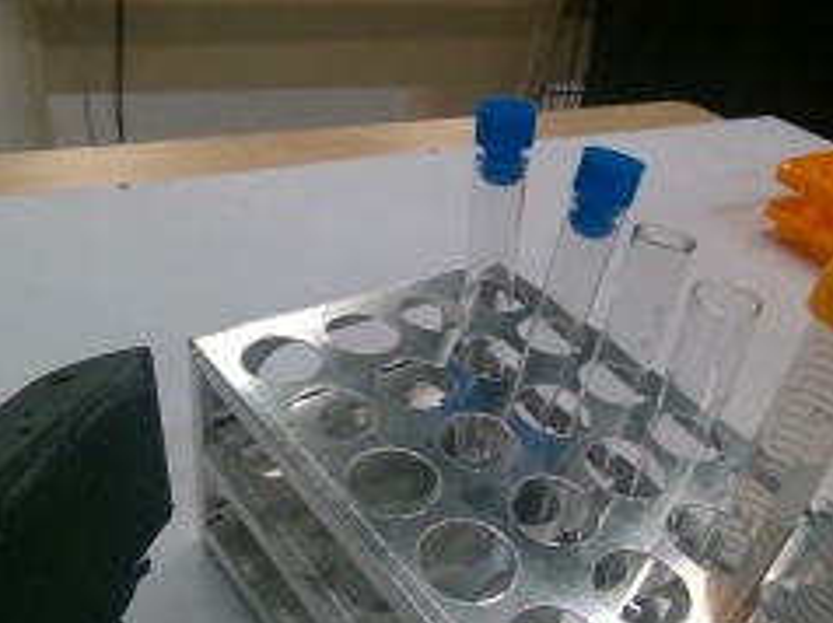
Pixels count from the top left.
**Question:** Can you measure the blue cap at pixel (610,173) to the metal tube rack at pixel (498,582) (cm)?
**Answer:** That's roughly 10.0 centimetres.

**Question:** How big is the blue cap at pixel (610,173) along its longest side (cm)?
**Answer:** Probably 2.2 centimetres.

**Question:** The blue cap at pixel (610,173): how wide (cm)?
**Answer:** About 1.4 centimetres.

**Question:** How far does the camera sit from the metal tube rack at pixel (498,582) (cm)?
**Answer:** That's 14.0 centimetres.

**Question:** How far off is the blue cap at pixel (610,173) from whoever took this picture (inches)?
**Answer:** The depth is 7.2 inches.

